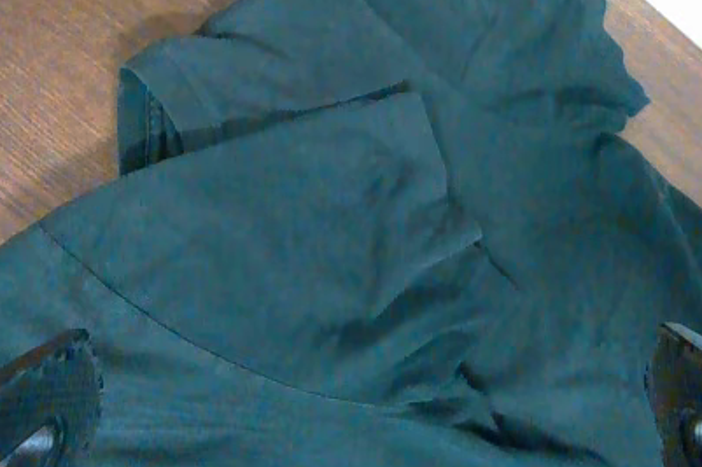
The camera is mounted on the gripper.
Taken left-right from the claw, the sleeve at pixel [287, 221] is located 5.2 centimeters to the left.
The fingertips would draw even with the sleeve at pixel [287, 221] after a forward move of 21.1 centimeters.
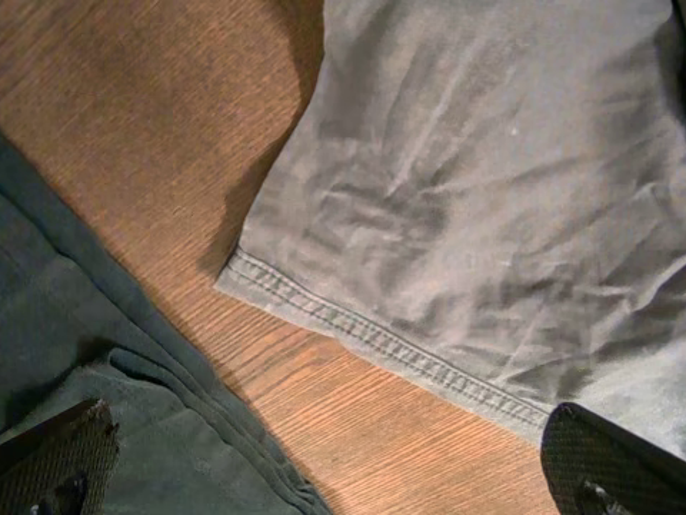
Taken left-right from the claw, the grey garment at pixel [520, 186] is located 6.5 centimeters to the right.
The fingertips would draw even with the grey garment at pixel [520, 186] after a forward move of 8.2 centimeters.
